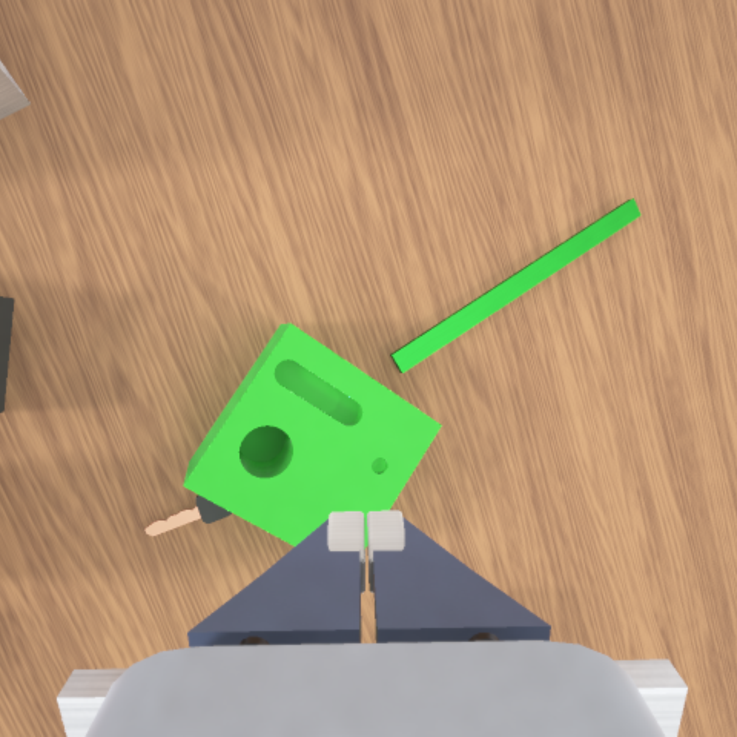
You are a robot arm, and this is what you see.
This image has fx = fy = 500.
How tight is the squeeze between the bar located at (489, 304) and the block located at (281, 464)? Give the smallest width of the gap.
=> 17 mm.
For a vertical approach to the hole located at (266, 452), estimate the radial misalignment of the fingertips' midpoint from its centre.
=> 19 mm.
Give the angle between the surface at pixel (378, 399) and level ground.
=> 0 degrees.
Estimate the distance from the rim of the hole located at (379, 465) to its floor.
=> 3 mm.
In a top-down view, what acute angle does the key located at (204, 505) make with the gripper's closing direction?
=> 16 degrees.
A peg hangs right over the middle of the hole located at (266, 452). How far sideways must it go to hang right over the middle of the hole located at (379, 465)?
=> 62 mm.
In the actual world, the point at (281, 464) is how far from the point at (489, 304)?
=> 170 mm.
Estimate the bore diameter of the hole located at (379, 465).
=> 9 mm.
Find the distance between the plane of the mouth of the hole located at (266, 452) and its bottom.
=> 34 mm.
